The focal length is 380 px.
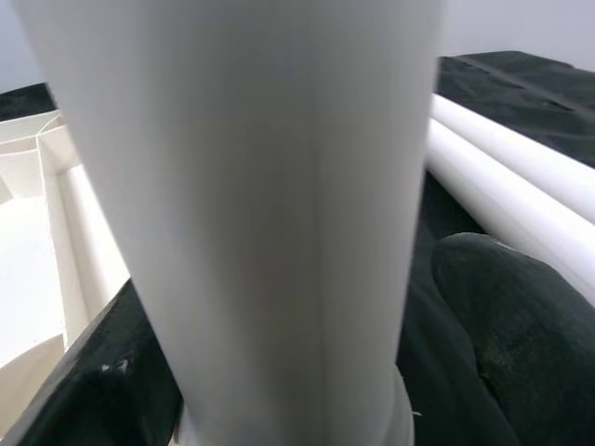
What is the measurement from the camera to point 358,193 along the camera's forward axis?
0.168ft

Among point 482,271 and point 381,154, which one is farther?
point 482,271

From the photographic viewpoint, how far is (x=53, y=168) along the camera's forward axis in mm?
263

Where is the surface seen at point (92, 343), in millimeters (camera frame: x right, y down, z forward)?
(-33, 20, 60)

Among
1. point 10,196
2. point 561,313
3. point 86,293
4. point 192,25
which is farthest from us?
point 10,196

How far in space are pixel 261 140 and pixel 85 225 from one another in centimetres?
21.3

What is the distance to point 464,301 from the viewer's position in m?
0.081

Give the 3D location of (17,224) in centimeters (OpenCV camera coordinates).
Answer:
(-17.8, 0.4, 23.7)

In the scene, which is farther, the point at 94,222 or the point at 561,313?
the point at 94,222

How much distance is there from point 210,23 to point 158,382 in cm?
5.5

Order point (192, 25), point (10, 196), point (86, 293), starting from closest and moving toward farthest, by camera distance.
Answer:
1. point (192, 25)
2. point (86, 293)
3. point (10, 196)

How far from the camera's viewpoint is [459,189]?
0.703ft

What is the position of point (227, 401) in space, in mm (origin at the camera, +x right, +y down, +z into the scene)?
(-12, 30, 61)

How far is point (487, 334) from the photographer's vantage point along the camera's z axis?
72 mm

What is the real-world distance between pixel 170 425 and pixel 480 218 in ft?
0.598

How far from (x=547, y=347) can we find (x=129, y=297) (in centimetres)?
7.1

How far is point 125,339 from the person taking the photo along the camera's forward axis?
6.0 centimetres

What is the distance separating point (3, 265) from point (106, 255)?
64 mm

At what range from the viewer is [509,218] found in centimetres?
18.1

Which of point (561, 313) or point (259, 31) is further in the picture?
point (561, 313)

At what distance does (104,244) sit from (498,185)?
0.700 ft

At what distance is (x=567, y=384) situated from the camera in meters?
0.057

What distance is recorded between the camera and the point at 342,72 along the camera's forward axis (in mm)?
42
